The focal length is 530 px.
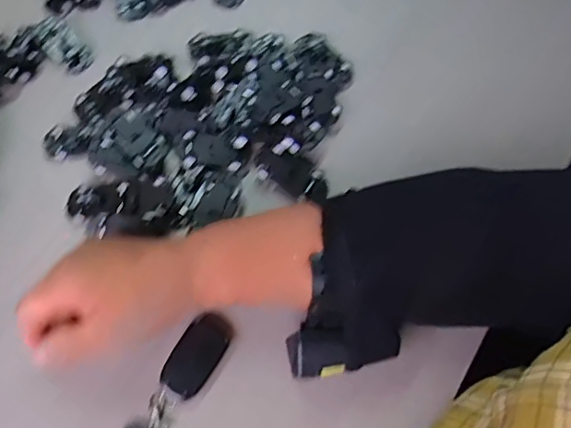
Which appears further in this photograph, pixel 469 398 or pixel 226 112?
pixel 226 112

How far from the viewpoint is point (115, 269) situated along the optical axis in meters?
0.342

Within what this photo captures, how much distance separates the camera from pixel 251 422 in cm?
38.3

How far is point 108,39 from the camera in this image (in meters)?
0.504

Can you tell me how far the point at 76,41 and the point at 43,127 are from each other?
0.099m

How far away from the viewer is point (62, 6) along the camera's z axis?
51.1 cm

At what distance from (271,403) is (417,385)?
100mm

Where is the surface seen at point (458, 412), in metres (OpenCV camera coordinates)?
(0.107, 0.126, 0.369)

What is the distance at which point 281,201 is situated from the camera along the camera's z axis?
0.456 m

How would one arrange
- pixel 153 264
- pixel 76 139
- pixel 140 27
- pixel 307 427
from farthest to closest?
pixel 140 27 > pixel 76 139 > pixel 307 427 > pixel 153 264

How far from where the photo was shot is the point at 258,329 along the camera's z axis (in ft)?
1.312

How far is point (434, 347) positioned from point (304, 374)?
95mm

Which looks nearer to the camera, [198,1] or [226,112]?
[226,112]

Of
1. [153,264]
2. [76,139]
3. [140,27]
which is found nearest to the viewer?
[153,264]

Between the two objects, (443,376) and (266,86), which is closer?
(443,376)

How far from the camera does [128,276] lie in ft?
1.120

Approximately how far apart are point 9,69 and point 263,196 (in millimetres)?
269

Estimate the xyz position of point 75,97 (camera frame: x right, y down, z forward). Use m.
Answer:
(-0.199, -0.110, 0.473)

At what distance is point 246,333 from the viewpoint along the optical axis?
40.0cm

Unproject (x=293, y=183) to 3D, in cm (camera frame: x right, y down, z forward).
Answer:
(0.5, -2.6, 44.6)

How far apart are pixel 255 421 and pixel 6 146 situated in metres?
0.317

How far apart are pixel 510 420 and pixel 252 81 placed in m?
0.326

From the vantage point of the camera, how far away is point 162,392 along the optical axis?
1.223ft
